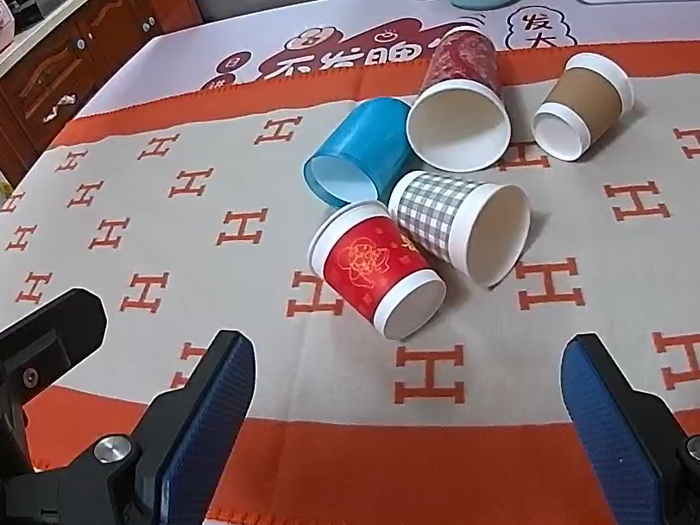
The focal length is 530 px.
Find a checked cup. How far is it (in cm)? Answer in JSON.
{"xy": [458, 223], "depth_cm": 35.9}
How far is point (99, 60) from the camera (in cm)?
177.0
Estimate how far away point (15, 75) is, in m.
1.35
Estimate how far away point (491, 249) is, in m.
0.38
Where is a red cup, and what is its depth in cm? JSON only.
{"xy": [376, 268], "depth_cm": 35.1}
